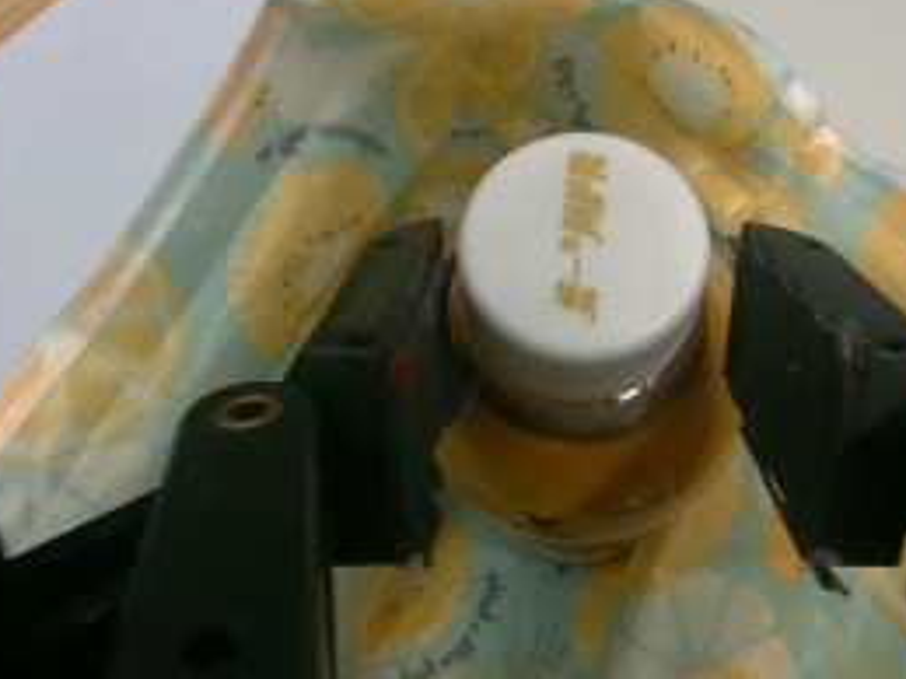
Q1. Sweeping upward from the bottom border of the picture, would the white cap located at column 585, row 250 be reached before the small bottle located at column 589, row 442?
A1. no

Q2. To look directly at the small bottle located at column 589, row 442, should a person sharing the camera's viewpoint turn right or left?
A2. right

Q3. Which way should the camera pan to push the small bottle located at column 589, row 442 further from the centre of the view, left or right?
A3. left

